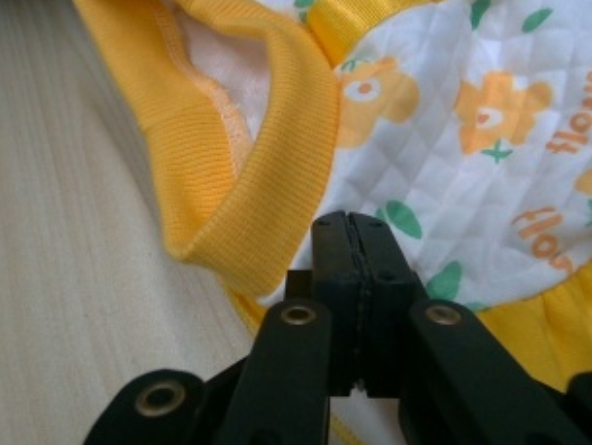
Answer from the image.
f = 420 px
[INFO] pixel of the garment: 503,135
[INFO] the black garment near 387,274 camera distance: Not found
